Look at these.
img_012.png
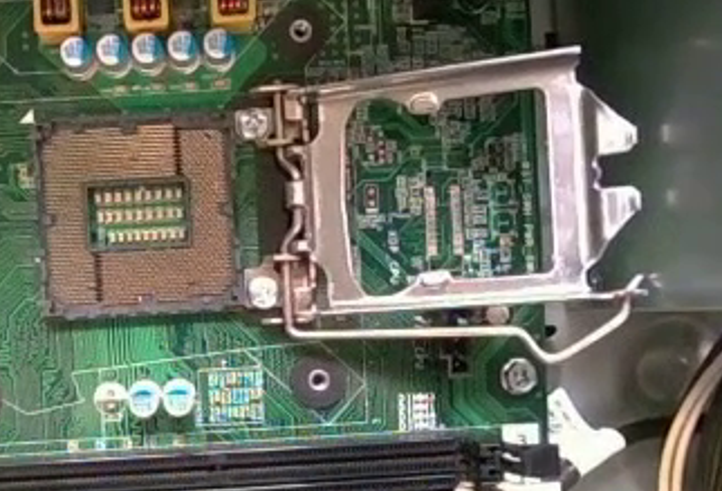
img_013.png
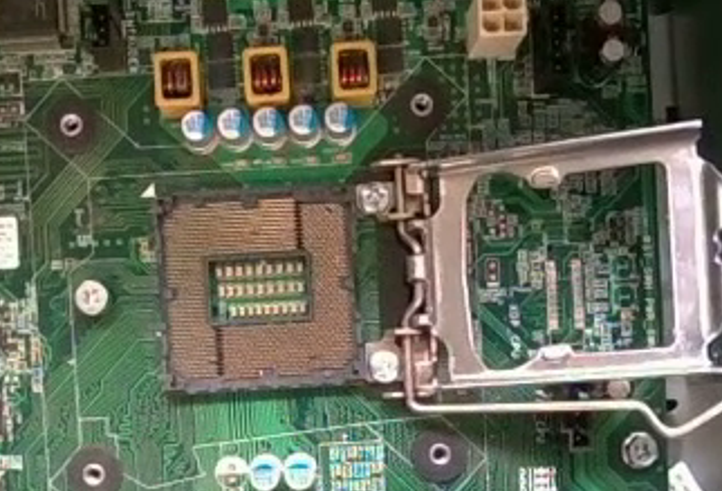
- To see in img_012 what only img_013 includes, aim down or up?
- Up.
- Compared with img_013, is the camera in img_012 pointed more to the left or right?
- Right.
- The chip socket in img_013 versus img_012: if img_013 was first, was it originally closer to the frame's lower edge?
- Yes.
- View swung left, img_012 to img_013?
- Yes.
